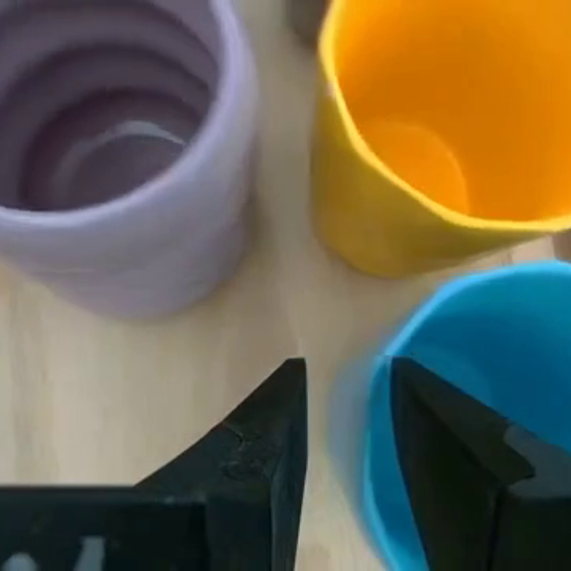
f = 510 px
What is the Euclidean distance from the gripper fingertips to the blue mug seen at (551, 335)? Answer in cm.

8.2cm

